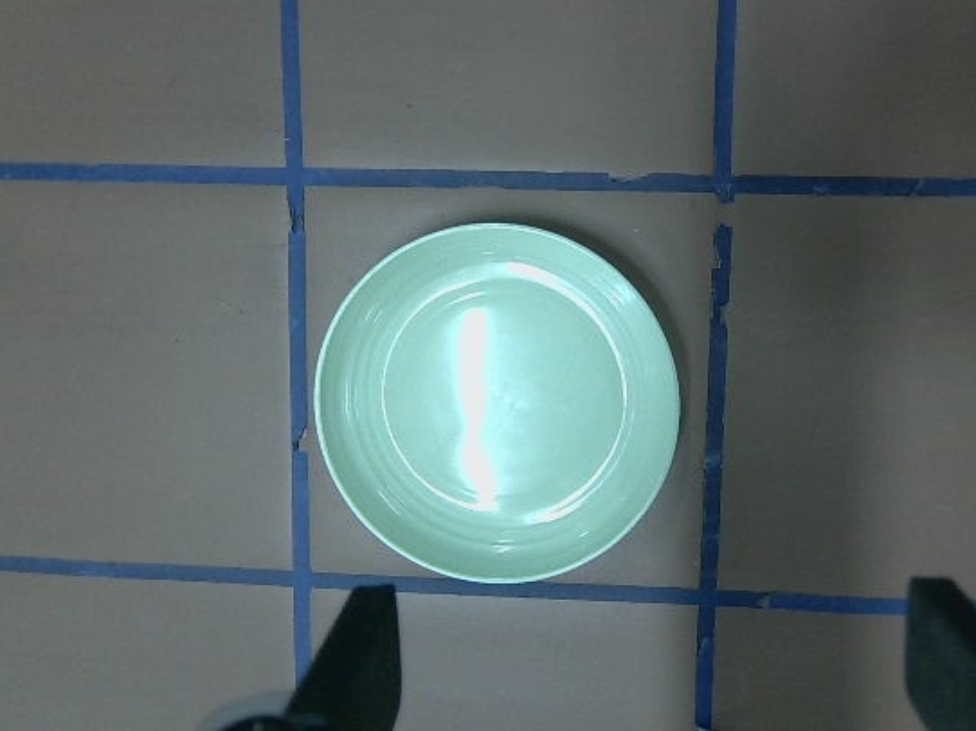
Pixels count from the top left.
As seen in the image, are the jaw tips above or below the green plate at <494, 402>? The jaw tips appear below the green plate at <494, 402> in the image.
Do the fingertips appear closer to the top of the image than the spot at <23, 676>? Yes.
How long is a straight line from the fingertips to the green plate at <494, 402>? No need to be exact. Estimated at 13 in.
